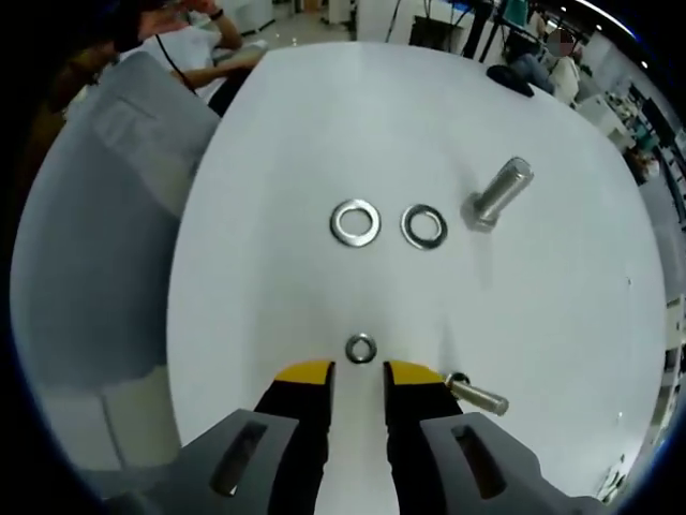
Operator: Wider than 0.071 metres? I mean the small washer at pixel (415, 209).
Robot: no
